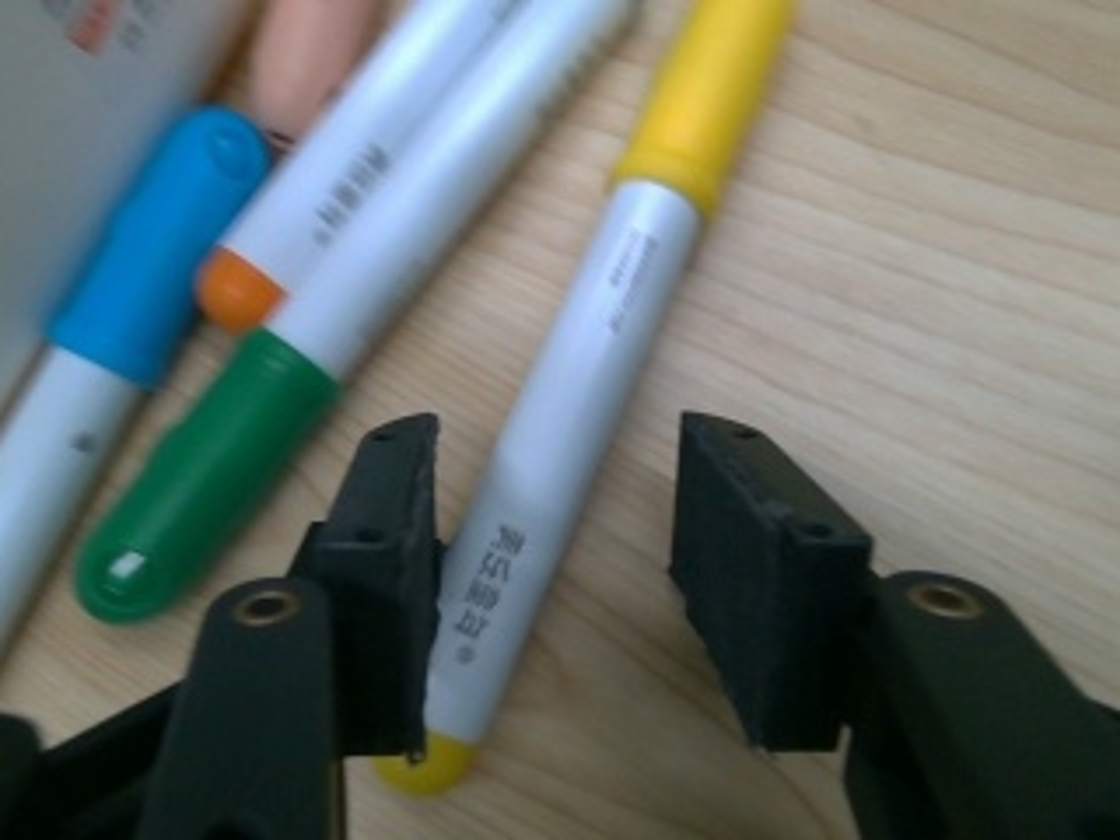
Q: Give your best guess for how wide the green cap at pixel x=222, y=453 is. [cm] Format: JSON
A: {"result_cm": 1.6}
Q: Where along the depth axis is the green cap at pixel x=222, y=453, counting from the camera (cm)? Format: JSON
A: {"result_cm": 10.9}
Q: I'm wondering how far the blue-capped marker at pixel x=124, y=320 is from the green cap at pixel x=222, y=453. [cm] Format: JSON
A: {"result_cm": 2.8}
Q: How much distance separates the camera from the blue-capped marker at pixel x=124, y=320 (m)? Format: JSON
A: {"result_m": 0.116}
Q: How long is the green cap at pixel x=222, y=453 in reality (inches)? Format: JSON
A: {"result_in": 1.8}
